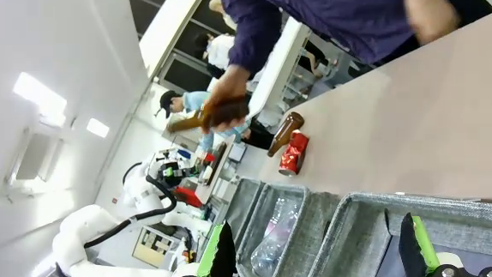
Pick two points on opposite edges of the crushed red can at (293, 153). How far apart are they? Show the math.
Actual span ≈ 12.3 cm
Endpoints: (286, 175), (301, 133)
Span in pixels = sqrt((301 - 286)^2 + (175 - 133)^2) = 45 px
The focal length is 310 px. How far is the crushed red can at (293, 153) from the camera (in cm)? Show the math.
Depth = focal length * actual span / span in pixels = 310 * 12.3 / 45 = 84.7 cm
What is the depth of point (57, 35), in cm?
222.4
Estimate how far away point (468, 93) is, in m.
0.355
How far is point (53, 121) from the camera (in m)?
2.777
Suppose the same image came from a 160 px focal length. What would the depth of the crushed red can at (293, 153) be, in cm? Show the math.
Depth = focal length * actual span / span in pixels = 160 * 12.3 / 45 = 43.7 cm
